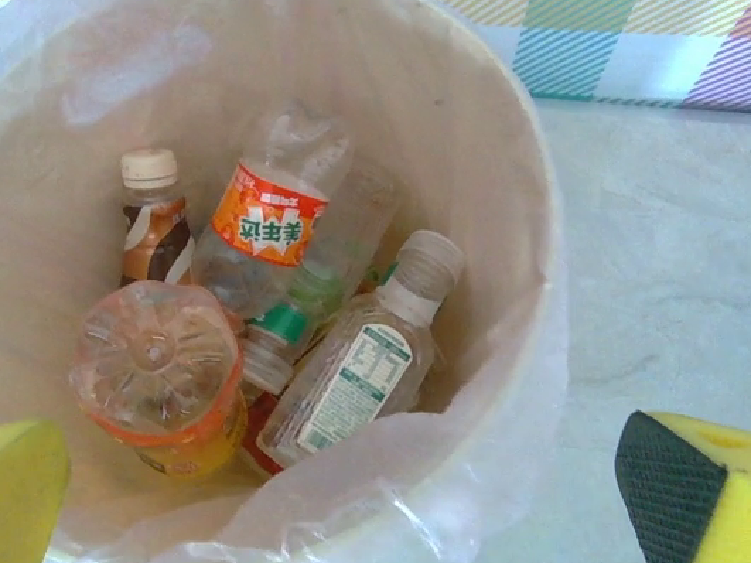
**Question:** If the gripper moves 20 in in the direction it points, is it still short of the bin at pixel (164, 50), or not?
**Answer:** No.

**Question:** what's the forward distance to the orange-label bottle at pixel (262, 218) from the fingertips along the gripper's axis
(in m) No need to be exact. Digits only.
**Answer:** 0.20

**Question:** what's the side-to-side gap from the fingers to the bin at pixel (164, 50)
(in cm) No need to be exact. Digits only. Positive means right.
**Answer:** -9

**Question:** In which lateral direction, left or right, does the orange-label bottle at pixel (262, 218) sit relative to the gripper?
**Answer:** left

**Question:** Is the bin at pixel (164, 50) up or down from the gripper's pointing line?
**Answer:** up

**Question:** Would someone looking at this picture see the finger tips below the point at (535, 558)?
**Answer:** No.

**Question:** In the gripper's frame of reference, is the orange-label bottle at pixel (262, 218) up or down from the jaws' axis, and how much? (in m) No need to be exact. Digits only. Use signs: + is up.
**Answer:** -0.05

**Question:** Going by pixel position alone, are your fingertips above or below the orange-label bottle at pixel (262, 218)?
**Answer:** Below.

